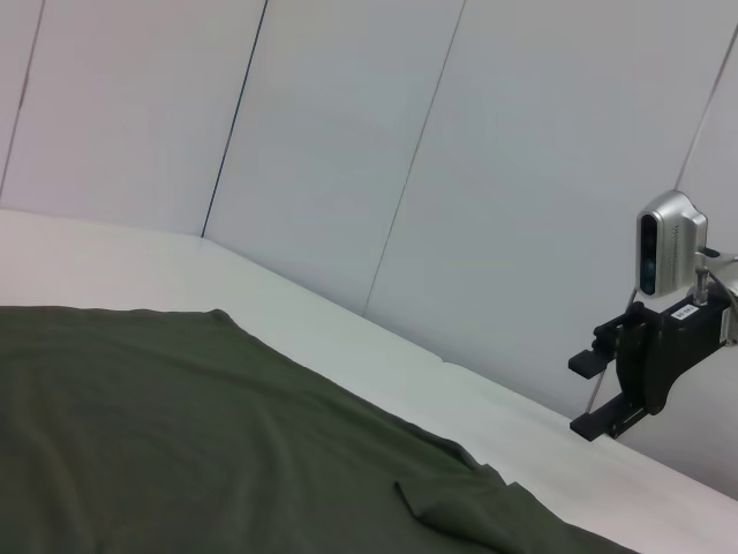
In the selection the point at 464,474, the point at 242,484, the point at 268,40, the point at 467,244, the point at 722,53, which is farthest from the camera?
the point at 268,40

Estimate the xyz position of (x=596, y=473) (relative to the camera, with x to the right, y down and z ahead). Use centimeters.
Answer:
(25.0, 20.4, 75.2)

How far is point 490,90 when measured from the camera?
3.407 feet

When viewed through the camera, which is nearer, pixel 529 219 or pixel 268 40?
pixel 529 219

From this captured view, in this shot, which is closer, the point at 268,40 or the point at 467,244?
the point at 467,244

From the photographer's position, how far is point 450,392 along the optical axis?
871 millimetres

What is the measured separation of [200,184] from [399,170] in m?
0.390

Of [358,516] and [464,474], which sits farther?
[464,474]

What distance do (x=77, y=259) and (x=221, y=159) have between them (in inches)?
17.98

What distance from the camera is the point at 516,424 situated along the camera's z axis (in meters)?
0.833

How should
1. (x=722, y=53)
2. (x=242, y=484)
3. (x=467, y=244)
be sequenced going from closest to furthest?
(x=242, y=484)
(x=722, y=53)
(x=467, y=244)

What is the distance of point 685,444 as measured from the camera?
2.888 ft

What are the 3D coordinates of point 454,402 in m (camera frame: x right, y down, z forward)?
(0.112, 0.144, 0.839)

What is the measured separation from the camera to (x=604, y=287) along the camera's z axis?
94.0 centimetres

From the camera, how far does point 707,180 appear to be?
0.876 m

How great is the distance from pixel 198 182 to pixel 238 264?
194 millimetres

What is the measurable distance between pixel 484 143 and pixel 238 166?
478 millimetres

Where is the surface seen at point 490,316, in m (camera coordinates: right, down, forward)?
(0.190, 0.051, 1.029)

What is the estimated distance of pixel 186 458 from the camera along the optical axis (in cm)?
48.8

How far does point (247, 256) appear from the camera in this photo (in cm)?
127.9

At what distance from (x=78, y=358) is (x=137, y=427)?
0.119 metres

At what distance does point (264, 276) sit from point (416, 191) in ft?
0.954

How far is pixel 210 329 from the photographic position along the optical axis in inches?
31.03
